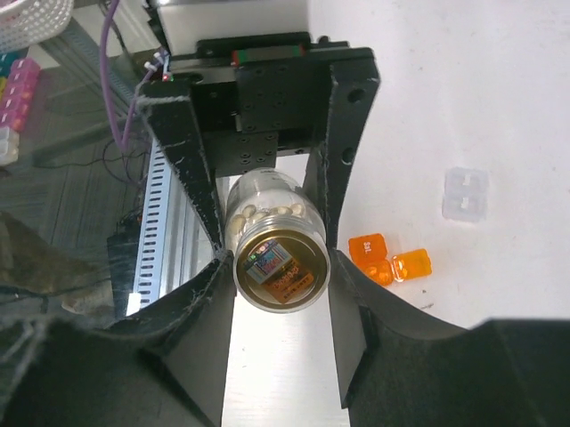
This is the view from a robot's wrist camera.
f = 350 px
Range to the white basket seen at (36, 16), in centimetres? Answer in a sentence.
The white basket seen at (36, 16) appears at a camera distance of 62.3 cm.
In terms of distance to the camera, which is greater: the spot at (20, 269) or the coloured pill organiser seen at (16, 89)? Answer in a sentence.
Of the pair the spot at (20, 269) and the coloured pill organiser seen at (16, 89), the one farther out is the coloured pill organiser seen at (16, 89).
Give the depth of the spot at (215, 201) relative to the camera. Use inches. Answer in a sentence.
In camera coordinates, the spot at (215, 201) has a depth of 6.9 in.
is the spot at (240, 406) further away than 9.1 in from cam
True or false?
True
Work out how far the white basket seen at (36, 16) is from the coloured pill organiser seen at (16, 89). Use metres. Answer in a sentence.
As the crow flies, the white basket seen at (36, 16) to the coloured pill organiser seen at (16, 89) is 0.145 m.
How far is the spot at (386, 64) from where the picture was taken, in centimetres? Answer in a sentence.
Along the camera's viewing axis, the spot at (386, 64) is 49.1 cm out.
